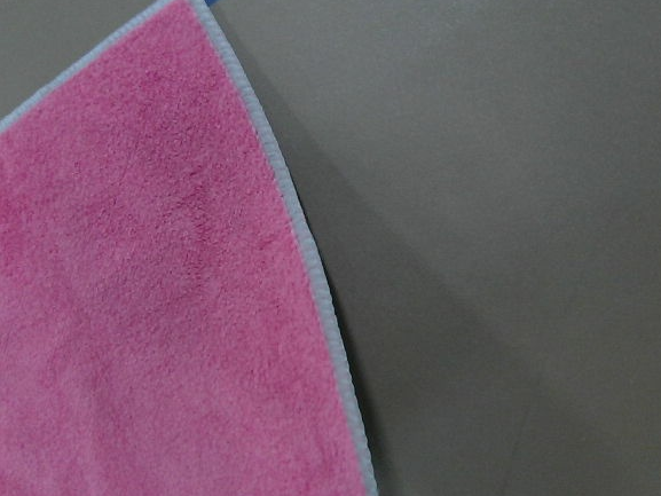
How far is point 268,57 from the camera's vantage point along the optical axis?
22.7 cm

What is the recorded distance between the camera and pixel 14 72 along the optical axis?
0.263 metres

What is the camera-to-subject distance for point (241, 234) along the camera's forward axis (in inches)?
8.74

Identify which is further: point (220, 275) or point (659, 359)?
point (220, 275)

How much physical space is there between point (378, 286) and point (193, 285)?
0.080m

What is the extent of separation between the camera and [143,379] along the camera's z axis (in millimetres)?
231

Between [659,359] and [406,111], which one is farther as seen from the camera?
[406,111]

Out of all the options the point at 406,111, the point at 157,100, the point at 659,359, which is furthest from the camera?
the point at 157,100

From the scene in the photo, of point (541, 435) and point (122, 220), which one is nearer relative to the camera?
point (541, 435)

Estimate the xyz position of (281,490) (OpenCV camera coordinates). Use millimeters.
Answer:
(-19, 96, 209)

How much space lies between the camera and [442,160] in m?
0.206

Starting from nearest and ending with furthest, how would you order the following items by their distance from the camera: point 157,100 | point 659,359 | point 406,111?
point 659,359, point 406,111, point 157,100

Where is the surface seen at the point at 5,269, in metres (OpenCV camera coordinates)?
(-0.158, 0.011, 0.256)

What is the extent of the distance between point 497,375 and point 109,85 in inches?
8.29

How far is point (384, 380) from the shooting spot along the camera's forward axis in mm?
208

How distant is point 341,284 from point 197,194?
0.243 ft

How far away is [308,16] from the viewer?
0.223 m

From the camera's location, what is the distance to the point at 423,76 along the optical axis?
209 mm

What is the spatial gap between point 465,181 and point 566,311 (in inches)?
2.36

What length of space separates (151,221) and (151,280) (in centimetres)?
2.6

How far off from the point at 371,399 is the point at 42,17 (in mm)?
240

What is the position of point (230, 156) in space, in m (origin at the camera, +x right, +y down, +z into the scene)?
(-0.042, -0.039, 0.225)

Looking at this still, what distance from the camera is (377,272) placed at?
21.0 cm
